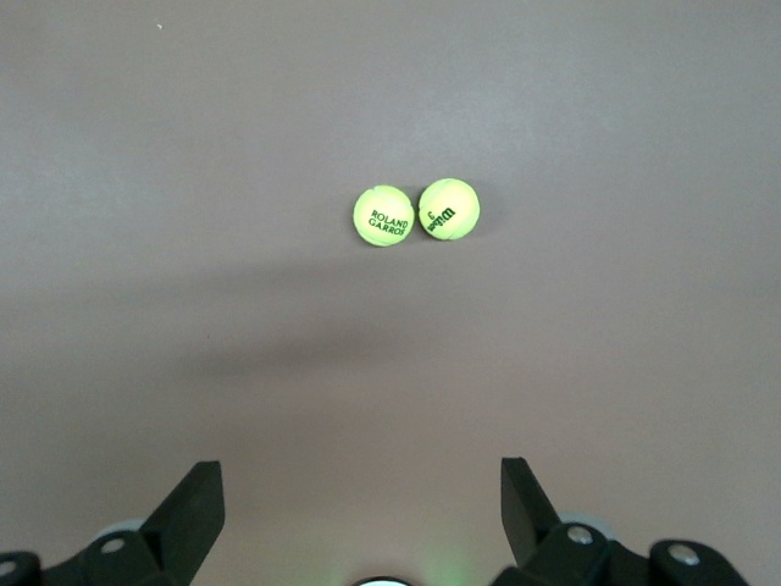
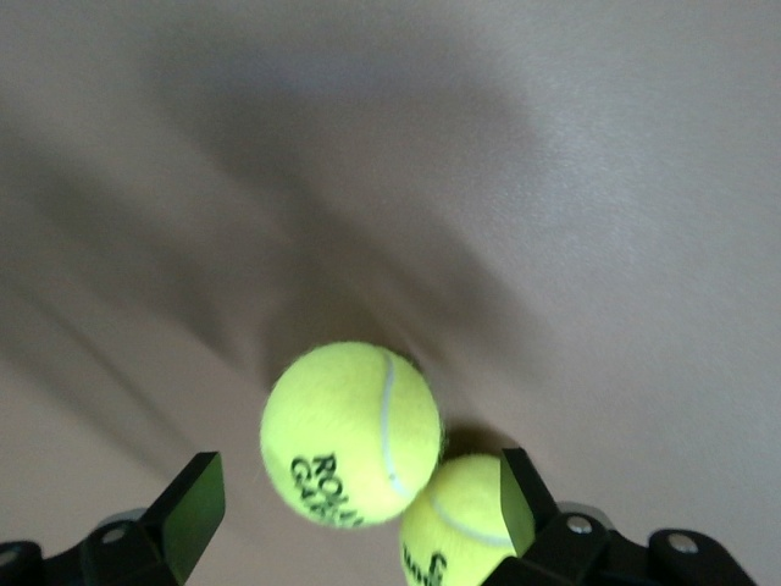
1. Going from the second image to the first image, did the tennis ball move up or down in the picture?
Up
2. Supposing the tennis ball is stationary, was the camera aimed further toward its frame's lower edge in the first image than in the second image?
Yes
